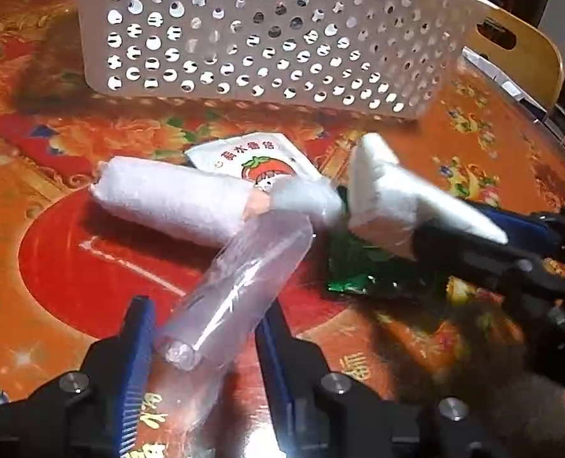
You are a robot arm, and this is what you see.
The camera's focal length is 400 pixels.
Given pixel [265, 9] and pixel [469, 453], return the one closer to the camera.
Pixel [469, 453].

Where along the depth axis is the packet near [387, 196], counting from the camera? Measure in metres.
Roughly 0.150 m.

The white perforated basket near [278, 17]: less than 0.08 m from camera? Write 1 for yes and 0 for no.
0

